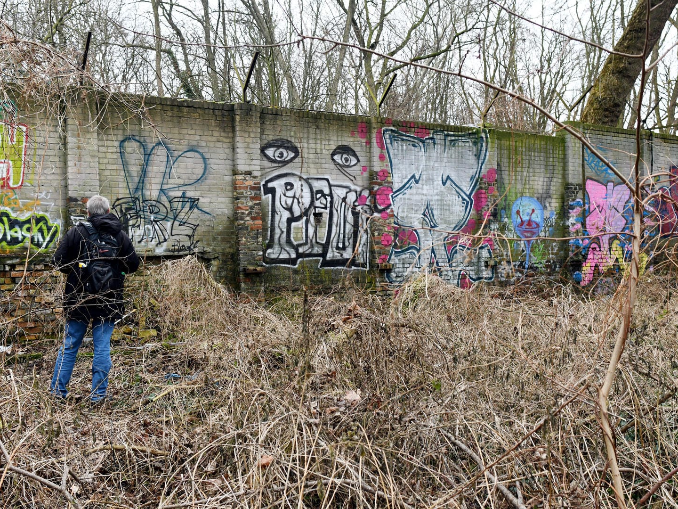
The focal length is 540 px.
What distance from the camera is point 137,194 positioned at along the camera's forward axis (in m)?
7.38

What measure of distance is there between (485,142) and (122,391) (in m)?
7.45

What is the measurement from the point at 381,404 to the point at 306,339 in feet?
2.37

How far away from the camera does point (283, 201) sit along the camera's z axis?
26.6 ft

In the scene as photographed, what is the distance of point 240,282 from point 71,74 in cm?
448

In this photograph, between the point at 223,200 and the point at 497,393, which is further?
the point at 223,200

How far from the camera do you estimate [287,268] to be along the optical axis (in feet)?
26.5

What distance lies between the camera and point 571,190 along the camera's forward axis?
411 inches

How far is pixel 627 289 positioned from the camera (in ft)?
6.79

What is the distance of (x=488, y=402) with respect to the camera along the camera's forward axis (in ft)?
10.5

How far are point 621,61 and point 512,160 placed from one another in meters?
3.00

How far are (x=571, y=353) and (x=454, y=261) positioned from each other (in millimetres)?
5585

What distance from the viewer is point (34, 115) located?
7.06 metres

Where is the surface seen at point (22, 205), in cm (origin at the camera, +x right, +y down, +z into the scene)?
(-395, -61, 682)

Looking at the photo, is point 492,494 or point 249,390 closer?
point 492,494

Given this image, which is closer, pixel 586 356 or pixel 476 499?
pixel 476 499

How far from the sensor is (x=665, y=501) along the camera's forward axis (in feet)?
8.22

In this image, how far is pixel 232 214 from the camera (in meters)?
7.89

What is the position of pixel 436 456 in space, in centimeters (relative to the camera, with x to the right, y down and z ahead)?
(52, 108, 286)

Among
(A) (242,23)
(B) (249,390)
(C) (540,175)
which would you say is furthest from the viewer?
(A) (242,23)

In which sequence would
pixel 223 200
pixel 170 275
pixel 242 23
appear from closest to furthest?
1. pixel 170 275
2. pixel 223 200
3. pixel 242 23

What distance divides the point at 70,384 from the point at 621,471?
423 centimetres

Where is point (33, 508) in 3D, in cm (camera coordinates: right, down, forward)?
(-146, 122, 262)
